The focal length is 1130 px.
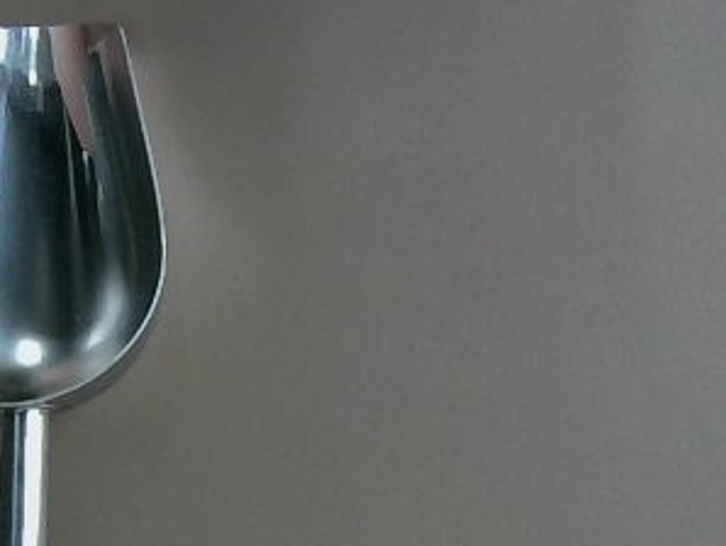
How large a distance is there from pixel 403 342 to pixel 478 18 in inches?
4.79

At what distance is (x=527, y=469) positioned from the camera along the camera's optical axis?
0.390m

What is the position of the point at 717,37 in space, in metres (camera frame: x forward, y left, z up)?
(0.416, -0.127, 0.084)

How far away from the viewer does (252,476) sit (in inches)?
15.34

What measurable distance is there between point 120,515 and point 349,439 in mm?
84

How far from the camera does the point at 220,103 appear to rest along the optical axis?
413 millimetres

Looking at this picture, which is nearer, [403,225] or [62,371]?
[62,371]

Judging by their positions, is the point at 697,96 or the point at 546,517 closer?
the point at 546,517

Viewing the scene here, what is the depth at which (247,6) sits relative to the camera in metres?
0.419

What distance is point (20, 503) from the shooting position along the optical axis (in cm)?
33.9

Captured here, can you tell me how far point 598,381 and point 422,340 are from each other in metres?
0.063

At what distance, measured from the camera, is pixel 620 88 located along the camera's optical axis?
1.355ft

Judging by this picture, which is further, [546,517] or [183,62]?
[183,62]

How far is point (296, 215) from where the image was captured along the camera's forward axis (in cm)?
40.6

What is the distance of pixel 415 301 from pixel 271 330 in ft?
0.171

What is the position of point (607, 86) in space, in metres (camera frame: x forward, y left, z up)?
(0.413, -0.088, 0.067)

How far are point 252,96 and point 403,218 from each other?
71 mm

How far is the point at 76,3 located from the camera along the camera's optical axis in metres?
0.419

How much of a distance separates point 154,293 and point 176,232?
2.00 inches

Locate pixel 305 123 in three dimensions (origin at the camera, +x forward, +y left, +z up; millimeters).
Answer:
(411, 21, 54)

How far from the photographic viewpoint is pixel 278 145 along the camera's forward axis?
1.345 ft
